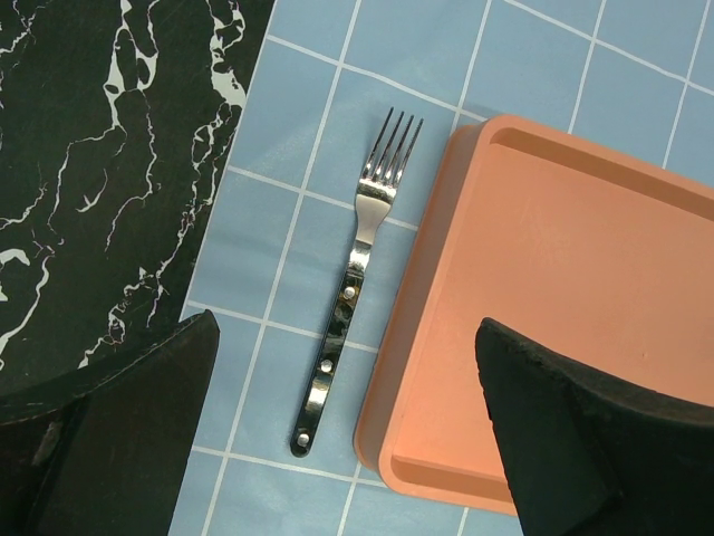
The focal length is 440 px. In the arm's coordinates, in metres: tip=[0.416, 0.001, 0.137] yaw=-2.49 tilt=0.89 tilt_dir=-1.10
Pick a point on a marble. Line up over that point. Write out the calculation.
Marble: at (123, 92)
Going straight down, the gripper lands at: (305, 302)
Gap right in the image ≈ -0.104 m
Gap up in the image ≈ 0.119 m
Image right, in the arm's axes = (cos(yaw), sin(yaw)) = (cos(-2.49), sin(-2.49)) = (-0.795, -0.606)
Image up, in the arm's axes = (-sin(yaw), cos(yaw)) = (0.606, -0.795)
Move = gap right * image right + gap up * image up = -0.104 * (-0.795, -0.606) + 0.119 * (0.606, -0.795) = (0.155, -0.032) m
Target = tip + move = (0.416, 0.001) + (0.155, -0.032) = (0.571, -0.031) m
Distance to move = sqrt(0.155^2 + (-0.032)^2) = 0.158 m
Lined up to begin with (within 0.02 m)? 0.158 >= 0.02, so no
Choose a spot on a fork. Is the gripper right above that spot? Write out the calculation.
Fork: at (380, 178)
Going straight down, the gripper lands at: (305, 302)
Gap right in the image ≈ 0.045 m
Gap up in the image ≈ 0.076 m
Image right, in the arm's axes = (cos(yaw), sin(yaw)) = (cos(-2.49), sin(-2.49)) = (-0.795, -0.606)
Image up, in the arm's axes = (-sin(yaw), cos(yaw)) = (0.606, -0.795)
Move = gap right * image right + gap up * image up = 0.045 * (-0.795, -0.606) + 0.076 * (0.606, -0.795) = (0.010, -0.088) m
Target = tip + move = (0.416, 0.001) + (0.010, -0.088) = (0.426, -0.087) m
Distance to move = sqrt(0.010^2 + (-0.088)^2) = 0.089 m
Lined up (within 0.02 m)? 0.089 >= 0.02, so no
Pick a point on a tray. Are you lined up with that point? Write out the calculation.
Tray: at (559, 237)
Going straight down, the gripper lands at: (305, 302)
Gap right in the image ≈ 0.161 m
Gap up in the image ≈ 0.042 m
Image right, in the arm's axes = (cos(yaw), sin(yaw)) = (cos(-2.49), sin(-2.49)) = (-0.795, -0.606)
Image up, in the arm's axes = (-sin(yaw), cos(yaw)) = (0.606, -0.795)
Move = gap right * image right + gap up * image up = 0.161 * (-0.795, -0.606) + 0.042 * (0.606, -0.795) = (-0.103, -0.131) m
Target = tip + move = (0.416, 0.001) + (-0.103, -0.131) = (0.313, -0.130) m
Distance to move = sqrt((-0.103)^2 + (-0.131)^2) = 0.167 m
Lined up (within 0.02 m)? 0.167 >= 0.02, so no
